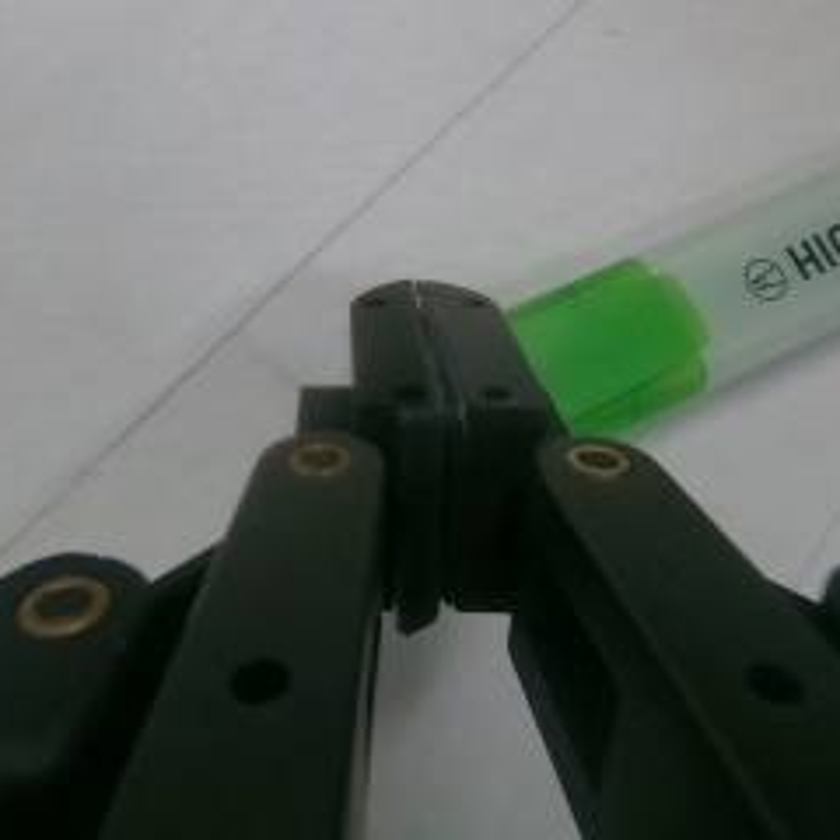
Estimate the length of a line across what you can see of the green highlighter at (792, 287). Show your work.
True size ≈ 2.5 cm
Endpoints: (757, 203), (814, 338)
Size in the image = √((814 − 757)² + (338 − 203)²) = 147 px
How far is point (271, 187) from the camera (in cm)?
12.4
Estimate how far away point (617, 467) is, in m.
0.078
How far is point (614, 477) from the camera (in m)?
0.075
